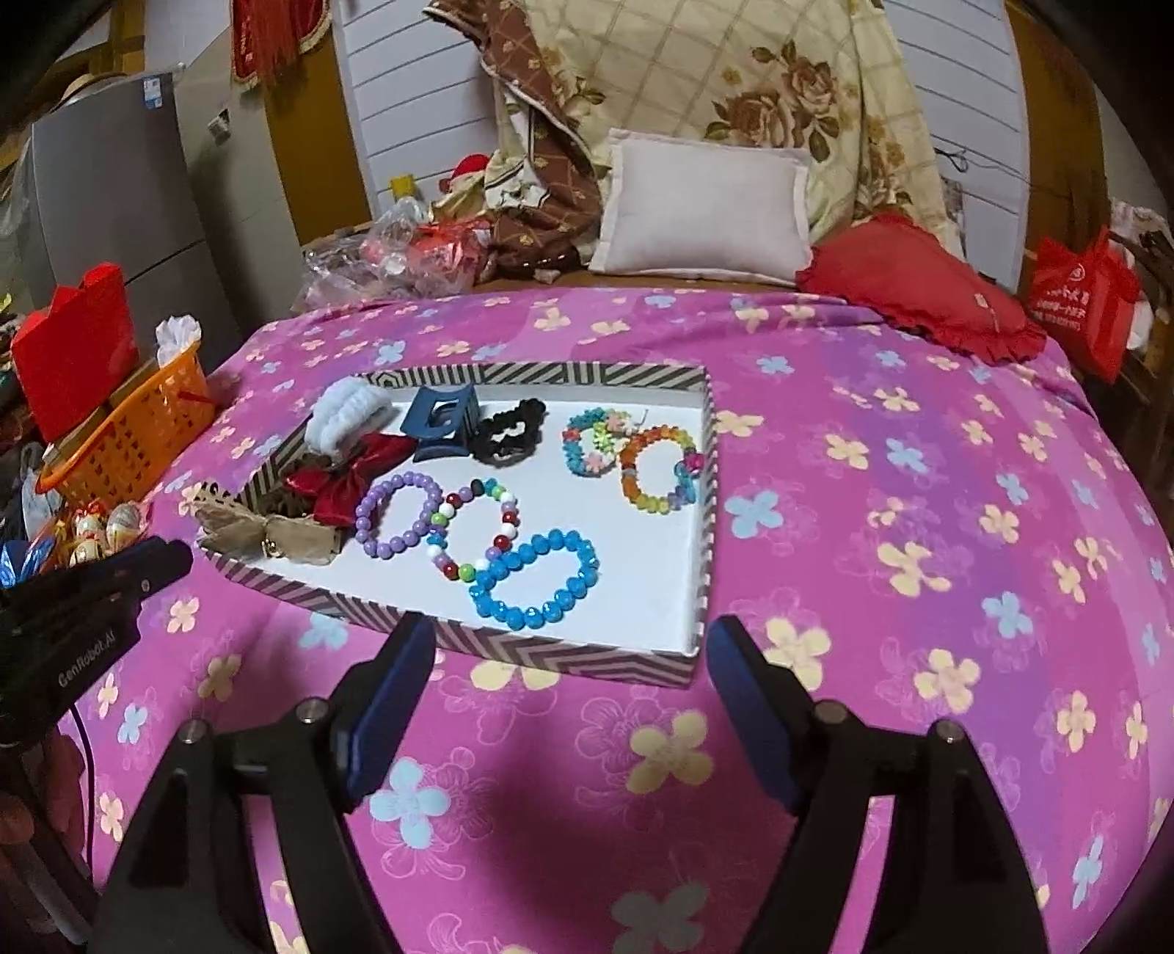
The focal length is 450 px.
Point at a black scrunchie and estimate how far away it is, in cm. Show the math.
Location: (499, 452)
Endpoints: (472, 455), (541, 420)
Span in the image = sqrt((541 - 472)^2 + (455 - 420)^2) = 77 px
True span: about 5.7 cm
Depth = focal length * true span / span in the image = 450 * 5.7 / 77 = 33.3 cm
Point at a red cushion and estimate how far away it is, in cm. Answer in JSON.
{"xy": [886, 263], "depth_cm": 46.7}
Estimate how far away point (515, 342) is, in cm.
47.3
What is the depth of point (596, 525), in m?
0.260
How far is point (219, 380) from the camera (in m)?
0.559
